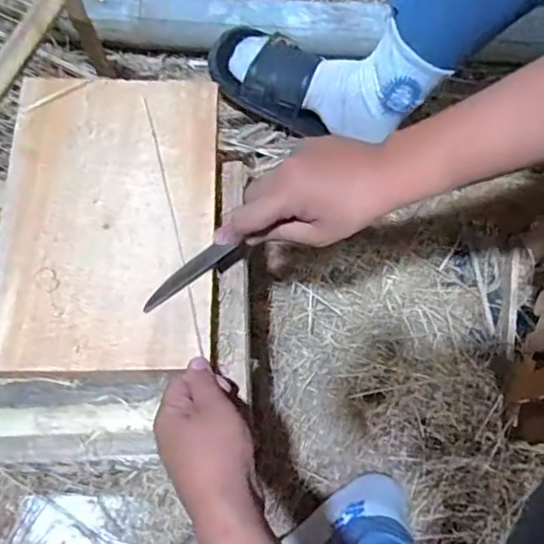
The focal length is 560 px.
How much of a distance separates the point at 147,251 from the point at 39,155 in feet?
0.454

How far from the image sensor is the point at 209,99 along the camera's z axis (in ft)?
1.785

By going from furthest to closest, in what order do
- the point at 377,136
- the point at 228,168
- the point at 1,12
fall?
1. the point at 1,12
2. the point at 377,136
3. the point at 228,168

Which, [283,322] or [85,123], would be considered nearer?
[85,123]

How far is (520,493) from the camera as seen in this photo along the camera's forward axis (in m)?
0.675

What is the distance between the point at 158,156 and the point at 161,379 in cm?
20.8

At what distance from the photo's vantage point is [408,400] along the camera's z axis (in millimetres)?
722

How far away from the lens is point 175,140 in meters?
0.531

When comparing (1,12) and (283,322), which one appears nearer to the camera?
(283,322)

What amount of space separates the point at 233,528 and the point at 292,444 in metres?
0.368

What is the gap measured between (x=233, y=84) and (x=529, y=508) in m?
0.598

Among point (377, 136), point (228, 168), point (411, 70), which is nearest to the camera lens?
point (228, 168)

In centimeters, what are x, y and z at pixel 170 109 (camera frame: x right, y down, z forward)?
(-9.9, -15.8, 53.7)

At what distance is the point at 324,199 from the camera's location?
44.4 cm

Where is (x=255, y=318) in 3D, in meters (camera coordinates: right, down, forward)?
(-0.021, 0.059, 0.702)

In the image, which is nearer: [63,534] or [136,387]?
[136,387]

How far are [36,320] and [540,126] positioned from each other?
1.366 ft

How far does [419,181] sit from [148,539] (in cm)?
53.6

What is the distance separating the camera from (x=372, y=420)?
0.710 meters

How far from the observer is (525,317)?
2.534 feet

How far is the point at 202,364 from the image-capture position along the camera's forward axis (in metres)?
0.459

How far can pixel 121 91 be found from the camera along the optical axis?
1.774 ft

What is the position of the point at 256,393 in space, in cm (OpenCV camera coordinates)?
(-2.0, 14.7, 67.9)
